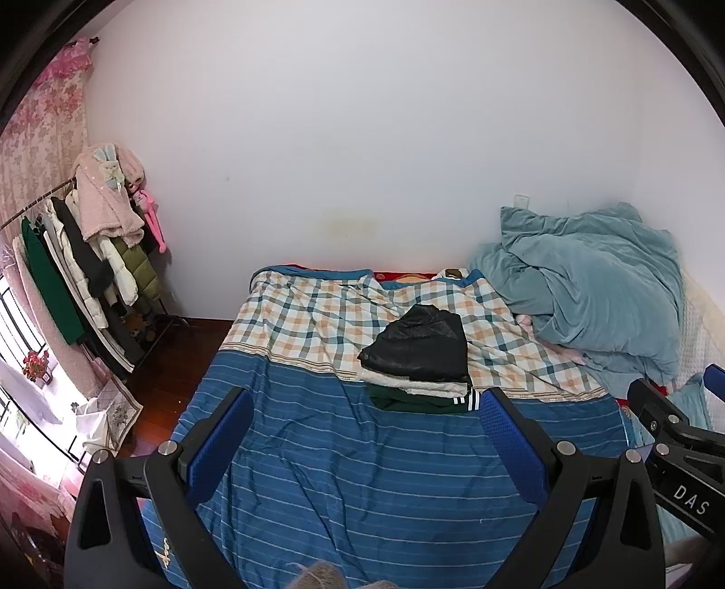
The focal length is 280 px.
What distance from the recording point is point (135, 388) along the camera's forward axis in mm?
1241

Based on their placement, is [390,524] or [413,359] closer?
[390,524]

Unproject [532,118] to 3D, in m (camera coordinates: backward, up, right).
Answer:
(-0.797, 0.776, 0.701)

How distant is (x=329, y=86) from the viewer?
84.8 cm

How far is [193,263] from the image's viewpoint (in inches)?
55.63

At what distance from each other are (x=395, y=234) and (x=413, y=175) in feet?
0.94

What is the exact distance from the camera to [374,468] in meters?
0.60

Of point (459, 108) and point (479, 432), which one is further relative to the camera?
point (459, 108)

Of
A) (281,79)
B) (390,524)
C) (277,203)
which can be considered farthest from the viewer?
(277,203)

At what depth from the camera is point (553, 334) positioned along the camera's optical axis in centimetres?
77.5

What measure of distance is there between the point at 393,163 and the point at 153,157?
4.269 ft

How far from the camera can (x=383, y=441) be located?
0.67 metres

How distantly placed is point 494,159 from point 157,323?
2276 millimetres

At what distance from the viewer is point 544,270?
85.4cm

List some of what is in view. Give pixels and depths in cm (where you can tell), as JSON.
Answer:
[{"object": "bed", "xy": [363, 476], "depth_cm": 58.8}, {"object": "rack", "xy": [36, 202]}, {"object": "checked blanket", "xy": [313, 317], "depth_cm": 106.2}]

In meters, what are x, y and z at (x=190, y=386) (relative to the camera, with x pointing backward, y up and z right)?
(-1.282, -0.456, -0.966)

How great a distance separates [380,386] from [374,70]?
1.14 m

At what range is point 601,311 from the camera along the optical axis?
619mm
